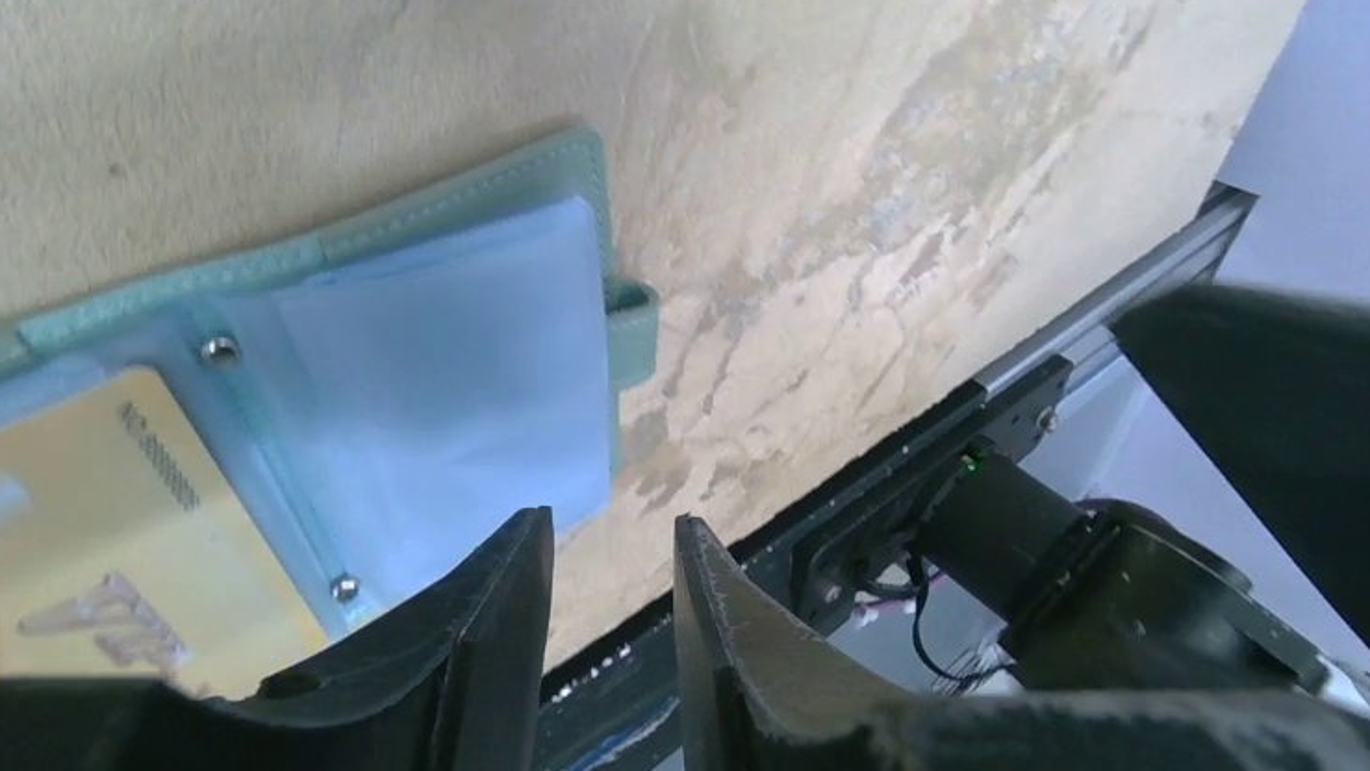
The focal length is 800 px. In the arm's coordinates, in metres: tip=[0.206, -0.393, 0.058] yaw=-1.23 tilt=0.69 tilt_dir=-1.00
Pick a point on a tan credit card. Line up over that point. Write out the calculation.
Tan credit card: at (65, 556)
Going straight down, the gripper lands at: (507, 422)
Offset right in the picture ≈ -0.079 m
Offset up in the picture ≈ 0.010 m (as if seen from straight overhead; perspective puts the point's pixel below the landing spot)
Picture right, in the arm's axes = (cos(yaw), sin(yaw)) = (cos(-1.23), sin(-1.23)) = (0.334, -0.942)
Picture up, in the arm's axes = (-sin(yaw), cos(yaw)) = (0.942, 0.334)
Move = offset right · picture right + offset up · picture up = -0.079 · (0.334, -0.942) + 0.010 · (0.942, 0.334) = (-0.017, 0.078) m
Target = tip + move = (0.206, -0.393) + (-0.017, 0.078) = (0.189, -0.315) m
Distance to move = √((-0.017)² + 0.078²) = 0.080 m
Lined up already (within 0.02 m)? 0.080 ≥ 0.02, so no
